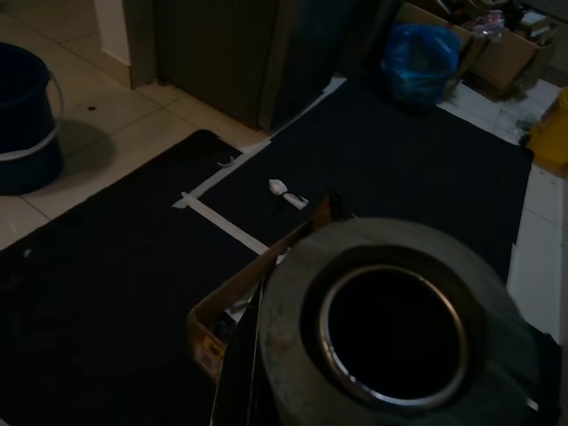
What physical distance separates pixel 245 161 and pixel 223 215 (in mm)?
218

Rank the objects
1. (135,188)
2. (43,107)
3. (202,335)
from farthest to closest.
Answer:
(135,188) > (43,107) > (202,335)

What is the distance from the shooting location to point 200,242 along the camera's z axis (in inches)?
32.58

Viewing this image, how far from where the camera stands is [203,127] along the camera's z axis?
110.9cm

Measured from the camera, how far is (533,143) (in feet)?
4.52

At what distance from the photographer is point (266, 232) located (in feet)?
2.91

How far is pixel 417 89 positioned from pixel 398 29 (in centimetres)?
24.1

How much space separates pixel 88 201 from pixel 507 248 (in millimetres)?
1129

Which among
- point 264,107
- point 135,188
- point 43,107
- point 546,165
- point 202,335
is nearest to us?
point 202,335

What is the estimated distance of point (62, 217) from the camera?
31.65 inches

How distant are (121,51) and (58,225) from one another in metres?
0.60

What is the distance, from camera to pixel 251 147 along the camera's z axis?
1091mm

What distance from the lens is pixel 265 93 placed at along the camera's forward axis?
40.97 inches

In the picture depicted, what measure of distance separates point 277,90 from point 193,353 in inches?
28.46

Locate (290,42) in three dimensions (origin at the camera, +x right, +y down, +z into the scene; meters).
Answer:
(0.017, -0.435, 0.927)

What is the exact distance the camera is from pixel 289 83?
3.482 feet

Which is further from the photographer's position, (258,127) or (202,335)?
(258,127)

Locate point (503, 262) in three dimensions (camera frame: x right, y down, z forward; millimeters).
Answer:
(610, 144, 993)

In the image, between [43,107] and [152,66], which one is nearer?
[43,107]

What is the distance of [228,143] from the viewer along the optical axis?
1.08 meters

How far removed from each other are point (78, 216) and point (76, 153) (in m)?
0.21

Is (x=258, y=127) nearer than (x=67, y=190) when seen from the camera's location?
No

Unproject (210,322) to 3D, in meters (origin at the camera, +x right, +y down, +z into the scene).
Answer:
(-0.126, 0.194, 0.621)
